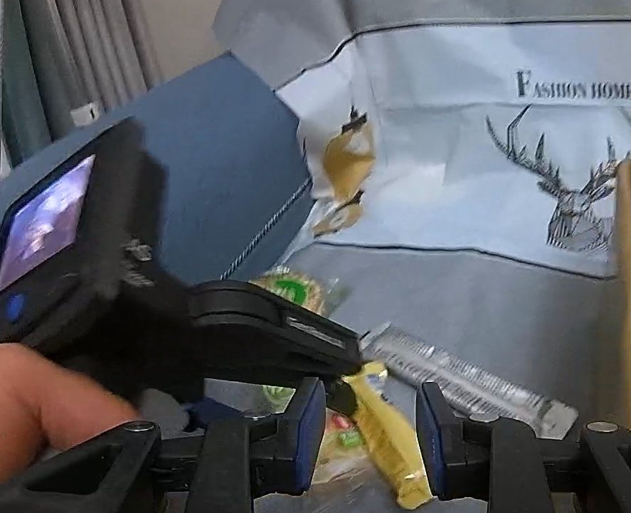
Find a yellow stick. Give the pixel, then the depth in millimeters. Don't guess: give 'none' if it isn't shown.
391,447, 276 mm
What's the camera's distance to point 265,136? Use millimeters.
Somewhere near 485 mm.
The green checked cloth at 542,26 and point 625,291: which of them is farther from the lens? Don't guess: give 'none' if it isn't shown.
none
